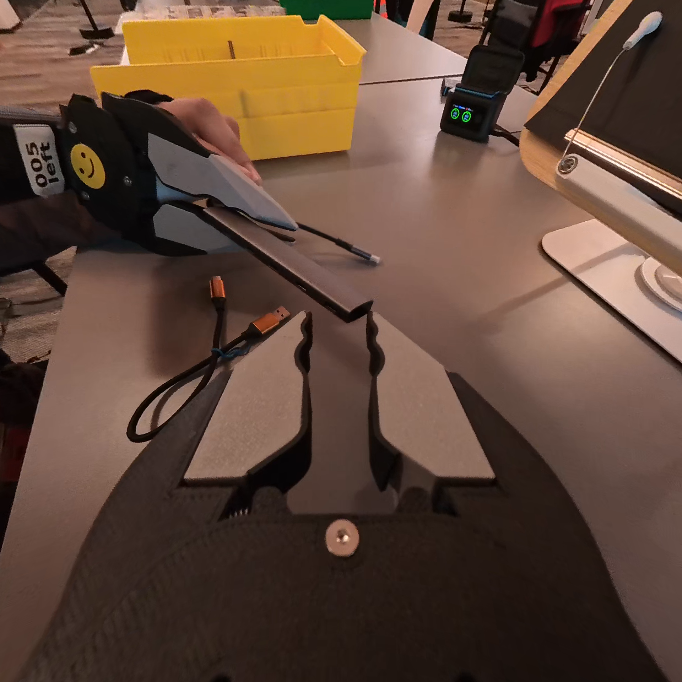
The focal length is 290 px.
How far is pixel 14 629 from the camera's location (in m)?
0.14

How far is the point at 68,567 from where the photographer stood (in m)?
0.15

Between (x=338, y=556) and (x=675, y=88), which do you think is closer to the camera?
(x=338, y=556)

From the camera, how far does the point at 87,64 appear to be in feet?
9.91

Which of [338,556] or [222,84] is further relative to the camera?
[222,84]

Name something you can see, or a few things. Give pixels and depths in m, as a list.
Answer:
- black board [627, 111]: 0.194 m
- orange USB-A plug [271, 321]: 0.231 m
- lit screen [476, 103]: 0.406 m
- hub [295, 273]: 0.150 m
- grey table [461, 221]: 0.324 m
- orange USB-C plug [217, 287]: 0.248 m

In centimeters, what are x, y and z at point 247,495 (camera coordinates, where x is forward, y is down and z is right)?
(6.4, 3.4, -2.1)

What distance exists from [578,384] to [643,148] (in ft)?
0.53

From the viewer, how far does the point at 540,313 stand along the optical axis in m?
0.25

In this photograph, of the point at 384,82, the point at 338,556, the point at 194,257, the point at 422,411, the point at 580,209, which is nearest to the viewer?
the point at 338,556

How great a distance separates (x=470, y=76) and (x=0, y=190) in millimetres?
561

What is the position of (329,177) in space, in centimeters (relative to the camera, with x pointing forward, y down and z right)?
(37.1, -21.3, -1.5)

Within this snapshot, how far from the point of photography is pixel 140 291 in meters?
0.26

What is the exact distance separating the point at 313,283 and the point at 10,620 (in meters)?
0.22

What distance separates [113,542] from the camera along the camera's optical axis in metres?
0.05

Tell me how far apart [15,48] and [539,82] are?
5.56 metres

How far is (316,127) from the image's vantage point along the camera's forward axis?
36.9 centimetres

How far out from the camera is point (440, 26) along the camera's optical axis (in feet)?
13.79
